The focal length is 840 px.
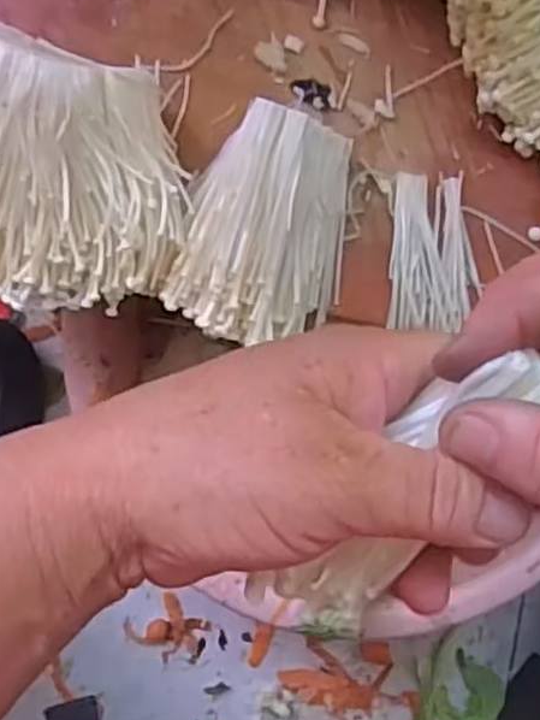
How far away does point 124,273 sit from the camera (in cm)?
41.8

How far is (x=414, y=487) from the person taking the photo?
8.10 inches

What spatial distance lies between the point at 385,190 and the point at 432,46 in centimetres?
8.0

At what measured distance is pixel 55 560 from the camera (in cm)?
21.1

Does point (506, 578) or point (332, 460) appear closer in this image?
point (332, 460)

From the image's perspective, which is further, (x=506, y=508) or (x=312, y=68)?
(x=312, y=68)

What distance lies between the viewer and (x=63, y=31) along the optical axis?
0.458m

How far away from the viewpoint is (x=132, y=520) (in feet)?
0.683

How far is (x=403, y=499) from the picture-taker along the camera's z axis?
0.672 ft

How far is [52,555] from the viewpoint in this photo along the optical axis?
0.211m

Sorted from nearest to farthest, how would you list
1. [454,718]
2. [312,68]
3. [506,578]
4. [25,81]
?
[25,81] < [312,68] < [506,578] < [454,718]

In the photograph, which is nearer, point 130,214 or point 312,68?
point 130,214

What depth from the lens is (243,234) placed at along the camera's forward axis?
404 millimetres

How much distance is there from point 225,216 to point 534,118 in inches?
6.38

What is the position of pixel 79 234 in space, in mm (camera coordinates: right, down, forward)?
(-88, -58, 408)

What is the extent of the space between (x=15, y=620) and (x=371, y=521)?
9.3 centimetres

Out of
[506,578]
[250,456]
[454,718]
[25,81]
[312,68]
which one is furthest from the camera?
[454,718]

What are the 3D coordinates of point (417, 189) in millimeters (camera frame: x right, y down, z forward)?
(78, -89, 443)

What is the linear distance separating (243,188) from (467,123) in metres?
0.135

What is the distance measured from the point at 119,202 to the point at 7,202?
0.050 m

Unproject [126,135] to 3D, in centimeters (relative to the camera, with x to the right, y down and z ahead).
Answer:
(-6.4, -10.1, 39.8)

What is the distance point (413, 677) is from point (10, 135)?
543mm

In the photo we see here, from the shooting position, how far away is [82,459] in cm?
21.0
